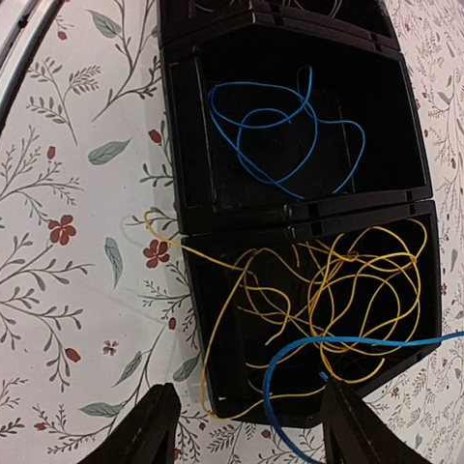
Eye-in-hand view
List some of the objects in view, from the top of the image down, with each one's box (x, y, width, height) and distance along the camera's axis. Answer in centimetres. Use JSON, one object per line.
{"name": "black plastic bin", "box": [162, 13, 270, 221], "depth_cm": 24.8}
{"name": "black plastic bin", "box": [184, 201, 258, 226], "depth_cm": 18.3}
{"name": "yellow cable", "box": [144, 211, 284, 209], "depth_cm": 25.8}

